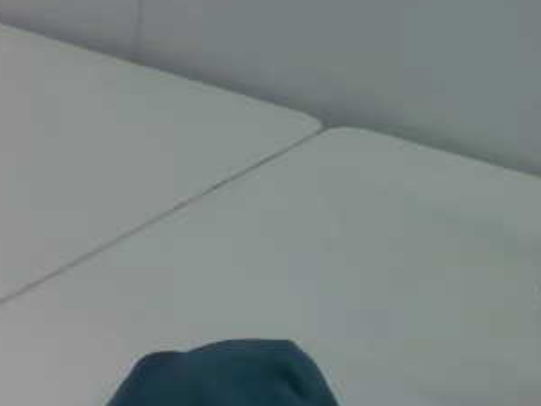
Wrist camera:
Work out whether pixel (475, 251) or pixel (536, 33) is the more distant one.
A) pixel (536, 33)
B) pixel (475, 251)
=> A)
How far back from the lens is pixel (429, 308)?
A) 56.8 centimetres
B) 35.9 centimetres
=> A)
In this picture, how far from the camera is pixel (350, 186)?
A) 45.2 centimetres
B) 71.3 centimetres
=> B)
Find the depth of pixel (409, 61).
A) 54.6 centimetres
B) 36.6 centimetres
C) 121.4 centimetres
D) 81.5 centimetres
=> D)
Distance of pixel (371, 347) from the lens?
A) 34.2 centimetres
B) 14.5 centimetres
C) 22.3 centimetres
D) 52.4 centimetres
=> D)
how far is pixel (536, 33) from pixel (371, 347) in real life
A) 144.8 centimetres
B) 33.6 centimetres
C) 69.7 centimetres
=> B)
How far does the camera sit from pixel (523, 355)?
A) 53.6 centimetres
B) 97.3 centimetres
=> A)
